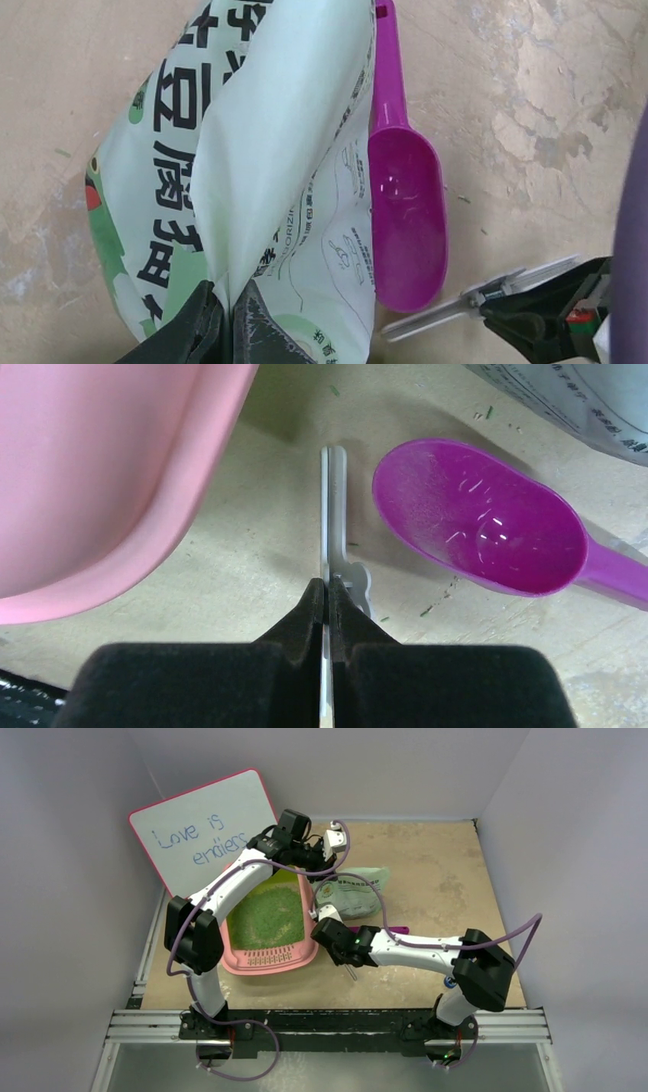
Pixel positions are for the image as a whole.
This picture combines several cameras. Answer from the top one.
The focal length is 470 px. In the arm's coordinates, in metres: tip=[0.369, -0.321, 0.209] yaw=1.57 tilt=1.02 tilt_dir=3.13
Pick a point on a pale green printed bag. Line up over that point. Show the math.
Pale green printed bag: at (277, 166)
Going straight down, the gripper lands at: (239, 298)
Error right in the image ≈ 0.013 m
Error up in the image ≈ 0.035 m
Image right, in the arm's axes = (cos(yaw), sin(yaw)) = (cos(1.57), sin(1.57)) = (0.001, 1.000)
Image up, in the arm's axes = (-sin(yaw), cos(yaw)) = (-1.000, 0.001)
Move = error right × image right + error up × image up = 0.013 × (0.001, 1.000) + 0.035 × (-1.000, 0.001) = (-0.035, 0.013) m
Target = tip + move = (0.369, -0.321) + (-0.035, 0.013) = (0.334, -0.308) m
Distance to move = √((-0.035)² + 0.013²) = 0.037 m
Lined up before the move (within 0.02 m)? 0.037 ≥ 0.02, so no
